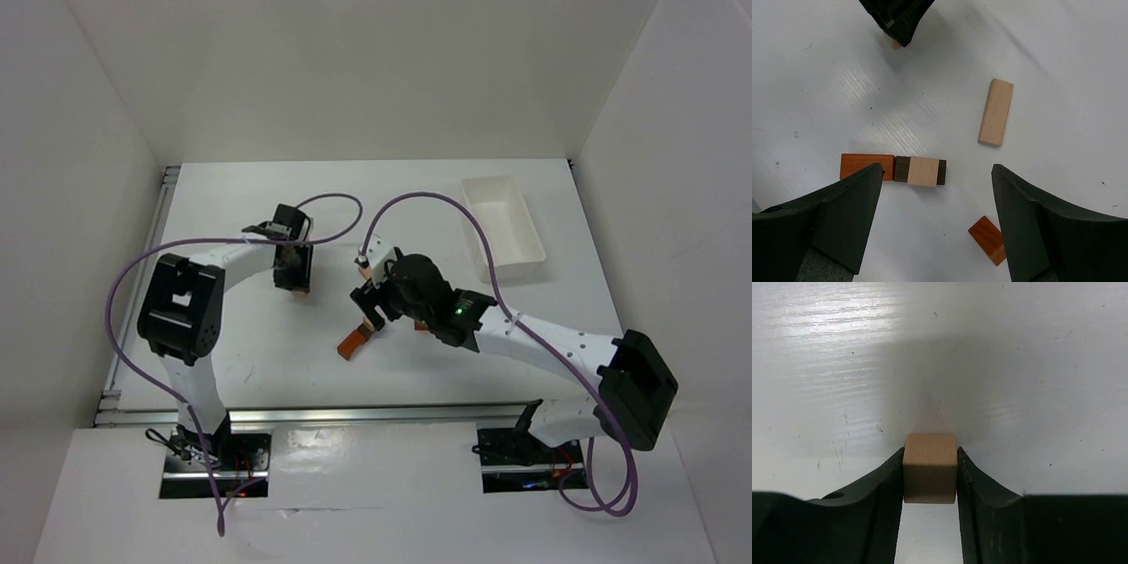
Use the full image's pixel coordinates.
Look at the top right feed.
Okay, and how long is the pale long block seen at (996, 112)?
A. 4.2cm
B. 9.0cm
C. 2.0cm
B.

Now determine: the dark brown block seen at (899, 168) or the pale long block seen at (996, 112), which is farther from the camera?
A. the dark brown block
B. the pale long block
B.

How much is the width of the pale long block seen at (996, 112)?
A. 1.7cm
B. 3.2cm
B.

